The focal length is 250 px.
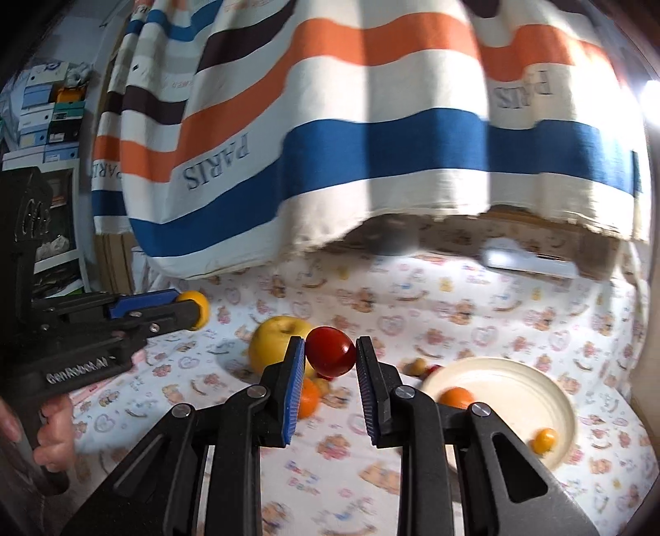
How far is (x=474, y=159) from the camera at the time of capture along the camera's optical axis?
0.202 meters

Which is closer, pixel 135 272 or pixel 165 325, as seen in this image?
pixel 165 325

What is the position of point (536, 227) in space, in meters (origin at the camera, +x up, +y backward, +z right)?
(0.089, -0.329, 0.361)

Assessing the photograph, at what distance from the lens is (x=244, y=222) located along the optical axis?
0.298 metres

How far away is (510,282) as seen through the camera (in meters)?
0.257

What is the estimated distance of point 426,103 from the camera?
0.638 feet

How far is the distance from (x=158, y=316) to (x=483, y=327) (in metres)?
0.345

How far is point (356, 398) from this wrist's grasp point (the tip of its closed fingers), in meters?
0.177

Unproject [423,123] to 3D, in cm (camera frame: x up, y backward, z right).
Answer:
(15.3, -20.5, 9.3)

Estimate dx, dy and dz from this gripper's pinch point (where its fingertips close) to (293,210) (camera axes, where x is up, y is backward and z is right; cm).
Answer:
(9.6, -8.8, -3.4)

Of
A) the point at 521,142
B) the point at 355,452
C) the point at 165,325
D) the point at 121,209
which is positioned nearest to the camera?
the point at 165,325

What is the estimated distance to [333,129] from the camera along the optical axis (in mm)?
202

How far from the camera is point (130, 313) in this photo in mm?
107

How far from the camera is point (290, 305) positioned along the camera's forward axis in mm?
377

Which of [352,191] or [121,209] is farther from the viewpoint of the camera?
[121,209]

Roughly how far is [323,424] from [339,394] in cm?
5.0

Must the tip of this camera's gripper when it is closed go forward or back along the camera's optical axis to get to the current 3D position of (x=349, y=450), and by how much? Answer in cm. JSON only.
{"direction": "forward", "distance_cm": 7.0}

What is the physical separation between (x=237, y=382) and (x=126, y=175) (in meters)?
0.392

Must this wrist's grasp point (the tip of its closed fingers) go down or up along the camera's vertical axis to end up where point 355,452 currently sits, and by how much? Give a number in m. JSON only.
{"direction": "down", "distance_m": 0.126}

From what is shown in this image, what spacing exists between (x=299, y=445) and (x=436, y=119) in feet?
1.120

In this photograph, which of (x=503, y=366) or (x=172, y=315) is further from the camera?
(x=503, y=366)

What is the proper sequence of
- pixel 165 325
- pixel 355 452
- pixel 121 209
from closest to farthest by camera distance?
pixel 165 325 < pixel 355 452 < pixel 121 209

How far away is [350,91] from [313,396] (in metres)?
0.314

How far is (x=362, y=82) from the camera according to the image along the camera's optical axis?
0.715 ft

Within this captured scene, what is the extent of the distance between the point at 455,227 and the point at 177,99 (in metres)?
0.591

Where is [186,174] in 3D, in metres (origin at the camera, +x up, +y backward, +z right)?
(0.154, -0.307, -0.211)

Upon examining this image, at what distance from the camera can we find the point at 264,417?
68 mm
